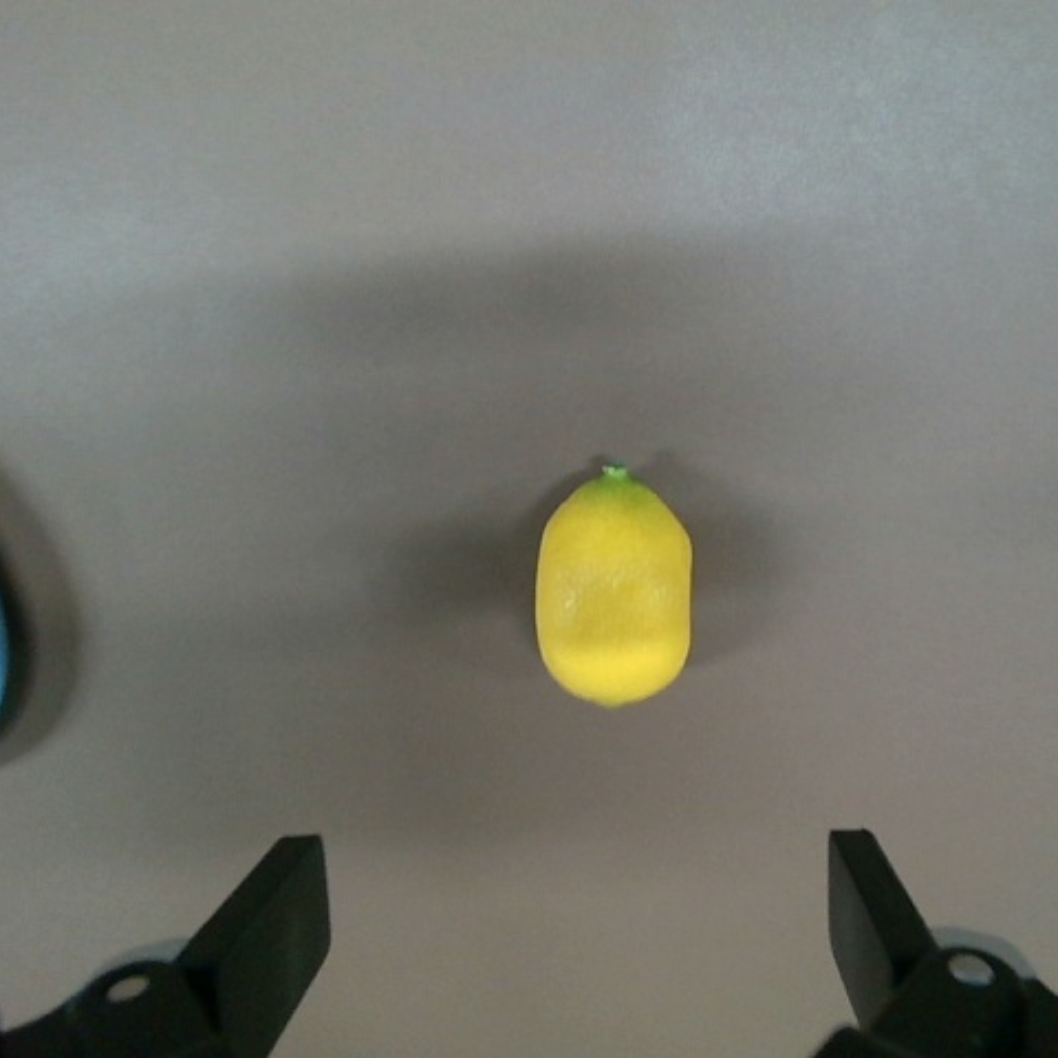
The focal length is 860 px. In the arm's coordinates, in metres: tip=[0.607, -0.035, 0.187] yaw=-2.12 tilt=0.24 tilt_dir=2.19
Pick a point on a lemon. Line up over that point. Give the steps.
Lemon: pixel (618, 556)
Spot straight below the gripper: (638, 569)
Gap right in the image: about -0.007 m
Gap up in the image: about 0.004 m
Image right, in the arm's axes = (cos(yaw), sin(yaw)) = (cos(-2.12), sin(-2.12)) = (-0.522, -0.853)
Image up, in the arm's axes = (-sin(yaw), cos(yaw)) = (0.853, -0.522)
Move = gap right * image right + gap up * image up = -0.007 * (-0.522, -0.853) + 0.004 * (0.853, -0.522) = (0.007, 0.004) m
New position = tip + move = (0.607, -0.035) + (0.007, 0.004) = (0.614, -0.031) m
Length of the move = sqrt(0.007^2 + 0.004^2) = 0.008 m
Lined up before the move (within 0.02 m)? 0.008 < 0.02, so yes
